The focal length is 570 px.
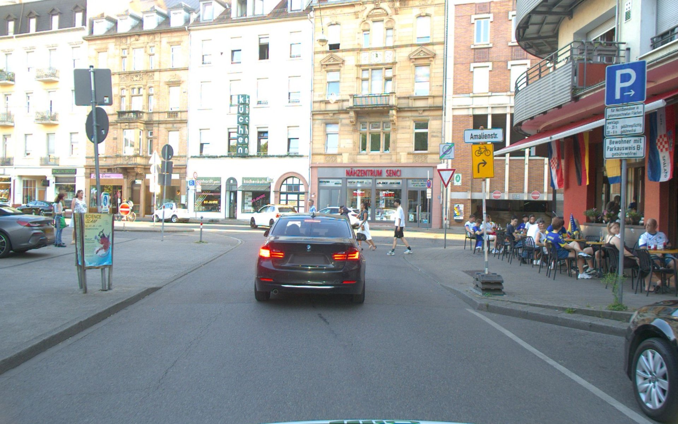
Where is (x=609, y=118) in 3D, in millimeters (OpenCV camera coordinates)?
(4112, -1336, 8843)

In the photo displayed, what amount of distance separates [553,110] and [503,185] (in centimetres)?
2653

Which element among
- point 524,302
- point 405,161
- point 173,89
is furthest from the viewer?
point 173,89

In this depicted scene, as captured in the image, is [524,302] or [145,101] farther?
[145,101]

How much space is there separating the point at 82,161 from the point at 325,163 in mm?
25152

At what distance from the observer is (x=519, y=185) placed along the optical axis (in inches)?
1592

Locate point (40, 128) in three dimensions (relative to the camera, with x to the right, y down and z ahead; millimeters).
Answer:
(-29949, -7535, 56200)

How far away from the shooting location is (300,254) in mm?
8529

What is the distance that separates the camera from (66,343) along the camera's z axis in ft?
21.5

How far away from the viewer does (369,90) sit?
4444cm

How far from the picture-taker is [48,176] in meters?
55.7

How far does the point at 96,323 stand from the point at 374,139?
43.4 metres

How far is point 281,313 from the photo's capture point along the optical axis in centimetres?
820

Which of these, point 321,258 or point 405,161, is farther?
point 405,161

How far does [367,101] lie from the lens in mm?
43327

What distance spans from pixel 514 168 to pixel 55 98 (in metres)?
43.7

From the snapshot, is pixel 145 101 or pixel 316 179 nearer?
pixel 316 179

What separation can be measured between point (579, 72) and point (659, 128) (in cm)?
226

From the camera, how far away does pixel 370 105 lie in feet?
141

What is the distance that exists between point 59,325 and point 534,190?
122 ft

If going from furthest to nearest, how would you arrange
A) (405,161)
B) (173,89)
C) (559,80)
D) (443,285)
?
(173,89) > (405,161) > (559,80) > (443,285)

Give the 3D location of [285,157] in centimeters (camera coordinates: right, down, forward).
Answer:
(-479, -398, 4661)

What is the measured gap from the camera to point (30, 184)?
57770mm
